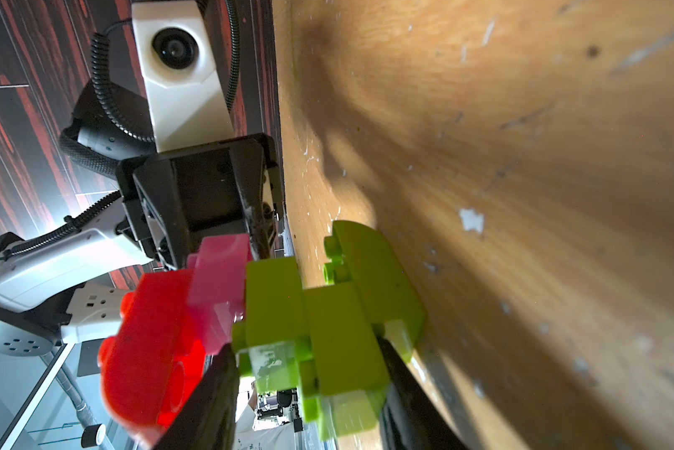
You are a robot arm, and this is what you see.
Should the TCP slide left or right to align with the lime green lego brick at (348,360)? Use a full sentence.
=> To center on the lime green lego brick at (348,360), the arm must translate right.
